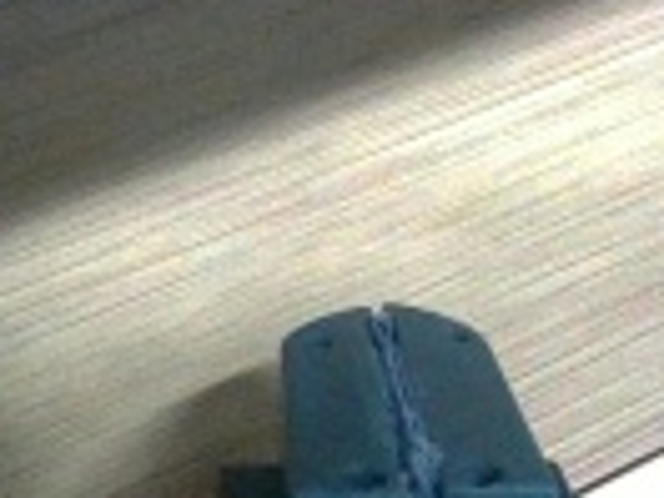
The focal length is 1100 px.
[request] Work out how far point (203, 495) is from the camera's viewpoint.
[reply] 11.2 centimetres
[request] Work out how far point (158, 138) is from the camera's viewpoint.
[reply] 13.9 centimetres
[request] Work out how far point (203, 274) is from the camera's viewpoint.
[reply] 12.7 centimetres
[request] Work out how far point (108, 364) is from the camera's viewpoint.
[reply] 12.0 centimetres
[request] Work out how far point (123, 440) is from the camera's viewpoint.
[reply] 11.5 centimetres
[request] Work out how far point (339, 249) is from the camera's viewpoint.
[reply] 13.0 centimetres
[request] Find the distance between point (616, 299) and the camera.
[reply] 12.7 centimetres
